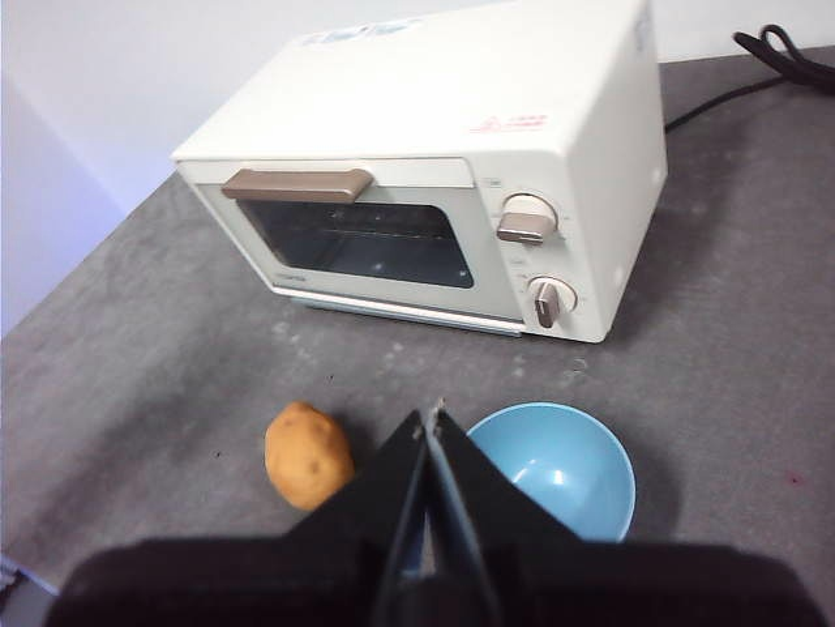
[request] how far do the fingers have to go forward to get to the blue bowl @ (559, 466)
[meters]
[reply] Something like 0.228 meters.
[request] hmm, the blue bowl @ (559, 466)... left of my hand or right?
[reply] The blue bowl @ (559, 466)? right.
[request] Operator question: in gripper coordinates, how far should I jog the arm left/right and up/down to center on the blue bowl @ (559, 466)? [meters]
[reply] It's 0.092 meters right and 0.177 meters down.
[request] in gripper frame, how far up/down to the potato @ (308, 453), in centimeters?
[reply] Go 18.3 centimeters down.
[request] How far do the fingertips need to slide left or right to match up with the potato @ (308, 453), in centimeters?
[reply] Looks like 8.8 centimeters left.
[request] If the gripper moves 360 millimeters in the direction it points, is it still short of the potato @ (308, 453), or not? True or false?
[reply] false
